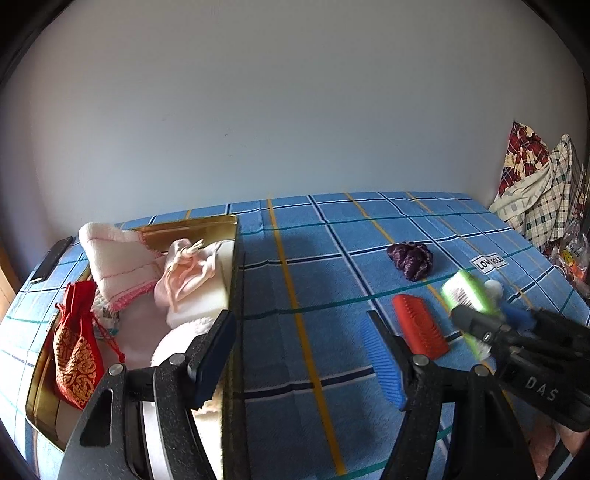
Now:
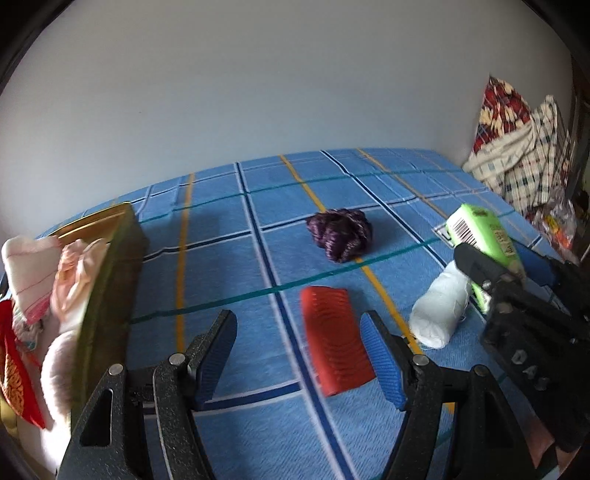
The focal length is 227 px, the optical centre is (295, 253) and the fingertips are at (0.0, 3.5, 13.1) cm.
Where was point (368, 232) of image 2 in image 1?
[431, 259]
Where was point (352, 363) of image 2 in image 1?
[435, 342]
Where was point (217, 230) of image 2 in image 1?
[311, 251]
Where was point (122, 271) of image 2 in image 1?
[238, 273]
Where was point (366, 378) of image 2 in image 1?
[443, 352]
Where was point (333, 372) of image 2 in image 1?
[425, 347]
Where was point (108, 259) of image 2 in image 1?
[235, 260]
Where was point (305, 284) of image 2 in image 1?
[392, 294]
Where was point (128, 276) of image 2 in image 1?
[242, 278]
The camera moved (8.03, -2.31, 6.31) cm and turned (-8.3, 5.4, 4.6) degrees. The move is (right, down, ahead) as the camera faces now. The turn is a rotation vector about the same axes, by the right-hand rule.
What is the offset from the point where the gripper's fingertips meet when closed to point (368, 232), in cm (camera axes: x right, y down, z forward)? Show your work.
Match in image 1: (431, 259)
Lens distortion: too large to triangulate
Depth ≈ 19.8 cm
Right of the camera ≈ 6.6 cm
Down from the camera ≈ -1.9 cm
Offset = (right, down, depth) - fingertips = (6.6, -1.9, 19.8) - (0.0, 3.5, 13.1) = (6.6, -5.4, 6.7) cm
Between the fingers? no
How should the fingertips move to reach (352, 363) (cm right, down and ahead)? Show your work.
Match in image 1: (435, 342)
Lens distortion: too large to triangulate
Depth ≈ 12.5 cm
Right of the camera ≈ 3.5 cm
Down from the camera ≈ 6.7 cm
Offset = (right, down, depth) - fingertips = (3.5, 6.7, 12.5) - (0.0, 3.5, 13.1) = (3.5, 3.2, -0.6) cm
Between the fingers? no
